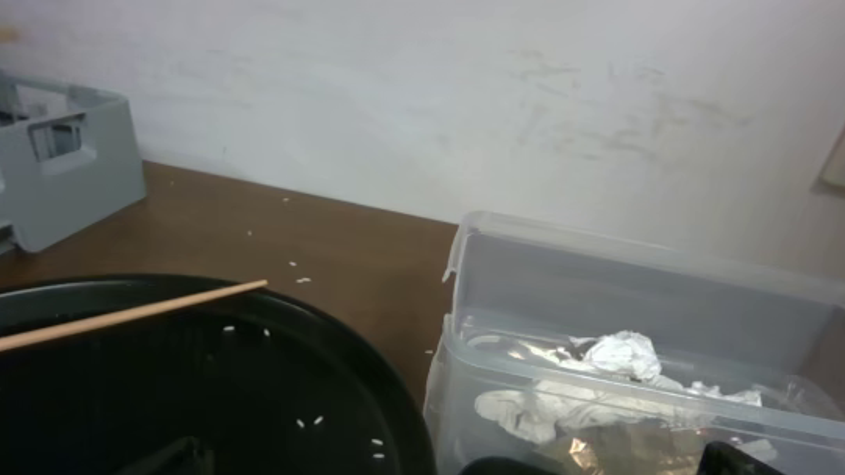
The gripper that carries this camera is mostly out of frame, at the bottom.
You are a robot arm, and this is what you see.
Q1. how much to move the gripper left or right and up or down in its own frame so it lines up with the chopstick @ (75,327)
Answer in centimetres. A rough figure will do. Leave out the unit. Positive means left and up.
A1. [+25, -10]

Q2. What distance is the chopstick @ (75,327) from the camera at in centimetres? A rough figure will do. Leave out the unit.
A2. 34

